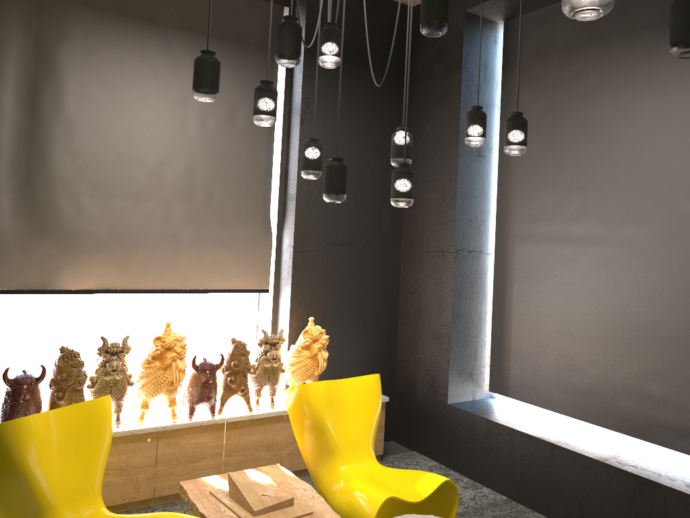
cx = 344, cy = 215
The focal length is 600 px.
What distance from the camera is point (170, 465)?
3849 mm

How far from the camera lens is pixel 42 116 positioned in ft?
13.1

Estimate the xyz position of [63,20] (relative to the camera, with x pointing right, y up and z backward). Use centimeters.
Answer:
(-192, 133, -406)

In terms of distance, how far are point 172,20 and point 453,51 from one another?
2261 millimetres

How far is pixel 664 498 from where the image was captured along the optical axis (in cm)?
330

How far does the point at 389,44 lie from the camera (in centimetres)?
534

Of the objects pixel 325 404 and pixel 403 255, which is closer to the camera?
pixel 325 404

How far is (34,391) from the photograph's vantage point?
338 cm

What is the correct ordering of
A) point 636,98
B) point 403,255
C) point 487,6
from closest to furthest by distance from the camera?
1. point 636,98
2. point 487,6
3. point 403,255

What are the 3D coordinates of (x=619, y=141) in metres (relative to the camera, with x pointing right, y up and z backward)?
(1.91, 0.52, -4.14)

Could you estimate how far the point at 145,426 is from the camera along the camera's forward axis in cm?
375

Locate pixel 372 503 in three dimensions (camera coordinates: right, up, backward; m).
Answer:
(0.15, -1.51, -3.13)

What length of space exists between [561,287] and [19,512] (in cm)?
364

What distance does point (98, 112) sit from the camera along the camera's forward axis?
13.8ft

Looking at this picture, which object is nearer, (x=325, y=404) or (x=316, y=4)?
(x=325, y=404)

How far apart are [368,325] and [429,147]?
5.36ft

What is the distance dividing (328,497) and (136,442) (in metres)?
1.25

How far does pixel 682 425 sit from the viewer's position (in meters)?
3.66

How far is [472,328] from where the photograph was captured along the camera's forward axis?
4.93 meters

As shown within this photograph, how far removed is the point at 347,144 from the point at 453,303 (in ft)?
5.22

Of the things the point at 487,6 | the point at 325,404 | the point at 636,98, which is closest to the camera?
the point at 325,404

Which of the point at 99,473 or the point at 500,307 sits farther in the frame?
the point at 500,307

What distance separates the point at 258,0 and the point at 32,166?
218 centimetres
